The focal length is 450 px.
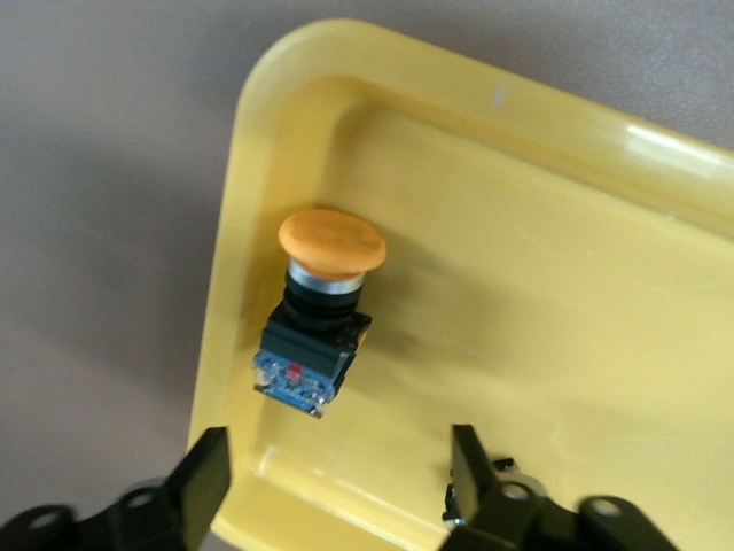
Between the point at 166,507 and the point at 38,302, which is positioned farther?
the point at 38,302

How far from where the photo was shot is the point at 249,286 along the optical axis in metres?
0.176

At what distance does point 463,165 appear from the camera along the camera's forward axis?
157 millimetres

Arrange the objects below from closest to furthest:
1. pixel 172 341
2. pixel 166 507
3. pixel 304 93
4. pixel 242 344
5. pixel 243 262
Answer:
pixel 166 507, pixel 304 93, pixel 243 262, pixel 242 344, pixel 172 341

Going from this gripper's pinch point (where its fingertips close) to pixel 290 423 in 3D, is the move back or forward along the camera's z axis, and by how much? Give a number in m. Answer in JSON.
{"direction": "forward", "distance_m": 0.072}

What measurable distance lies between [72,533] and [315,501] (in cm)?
17.3

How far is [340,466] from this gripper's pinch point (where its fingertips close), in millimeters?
86

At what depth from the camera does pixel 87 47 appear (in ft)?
0.580

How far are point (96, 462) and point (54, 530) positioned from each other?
250 mm

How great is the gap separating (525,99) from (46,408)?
339 mm

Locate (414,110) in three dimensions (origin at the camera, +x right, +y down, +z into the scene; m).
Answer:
(0.015, -0.055, 0.145)

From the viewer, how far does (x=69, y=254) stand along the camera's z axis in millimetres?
228

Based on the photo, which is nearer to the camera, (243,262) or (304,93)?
(304,93)

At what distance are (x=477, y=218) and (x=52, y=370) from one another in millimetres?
274

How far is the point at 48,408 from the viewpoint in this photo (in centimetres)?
29.3

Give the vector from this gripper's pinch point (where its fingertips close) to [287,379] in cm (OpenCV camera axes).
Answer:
(-2.3, -1.9, 1.6)

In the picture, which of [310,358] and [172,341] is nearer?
[310,358]

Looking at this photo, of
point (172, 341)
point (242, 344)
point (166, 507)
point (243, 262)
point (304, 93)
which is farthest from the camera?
point (172, 341)

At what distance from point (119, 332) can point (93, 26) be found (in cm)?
14.9

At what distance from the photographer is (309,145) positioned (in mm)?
160

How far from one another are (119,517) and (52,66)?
183mm

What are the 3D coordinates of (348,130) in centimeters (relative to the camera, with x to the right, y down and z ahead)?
(-0.8, -5.4, 16.3)

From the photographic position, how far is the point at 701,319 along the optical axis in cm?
15.7

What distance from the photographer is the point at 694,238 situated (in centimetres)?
14.7

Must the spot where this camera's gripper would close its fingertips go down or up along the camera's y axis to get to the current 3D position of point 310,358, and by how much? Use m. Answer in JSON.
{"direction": "up", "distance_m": 0.028}

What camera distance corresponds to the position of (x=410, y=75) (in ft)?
0.414

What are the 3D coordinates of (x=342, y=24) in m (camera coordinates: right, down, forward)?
(-0.008, -0.071, 0.124)
